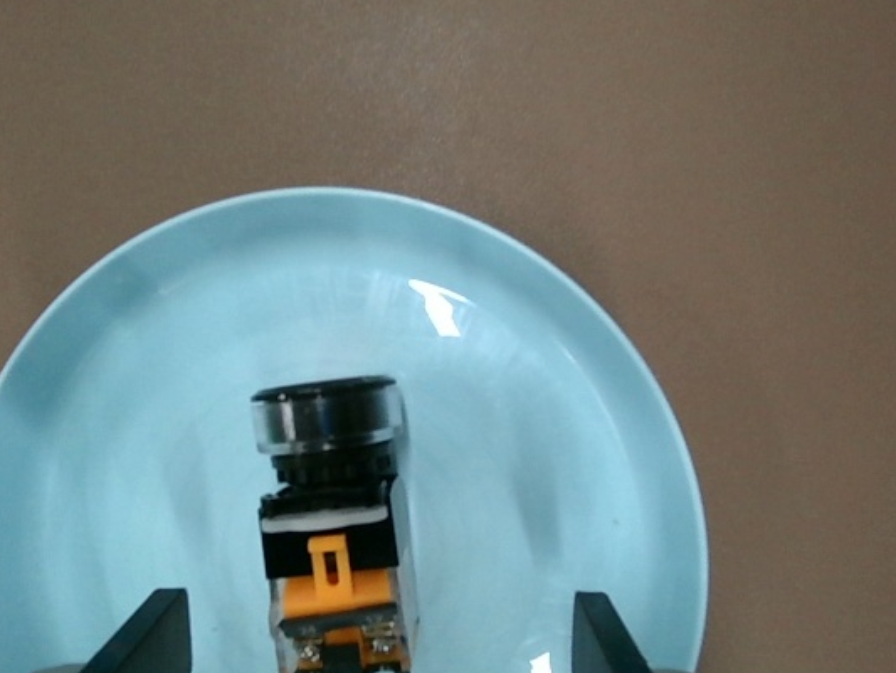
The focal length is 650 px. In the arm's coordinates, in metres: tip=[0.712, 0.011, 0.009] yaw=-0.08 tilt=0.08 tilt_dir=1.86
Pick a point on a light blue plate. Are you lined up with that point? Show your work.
Light blue plate: at (116, 478)
Spot straight below the gripper: (381, 627)
Offset right in the image ≈ -0.072 m
Offset up in the image ≈ 0.037 m
Image right, in the arm's axes = (cos(yaw), sin(yaw)) = (cos(-0.08), sin(-0.08)) = (0.997, -0.080)
Image up, in the arm's axes = (-sin(yaw), cos(yaw)) = (0.080, 0.997)
Move = offset right × image right + offset up × image up = -0.072 × (0.997, -0.080) + 0.037 × (0.080, 0.997) = (-0.069, 0.043) m
Goal = tip + move = (0.712, 0.011) + (-0.069, 0.043) = (0.643, 0.054) m
Distance to move = √((-0.069)² + 0.043²) = 0.081 m
Lined up (within 0.02 m)? 0.081 ≥ 0.02, so no
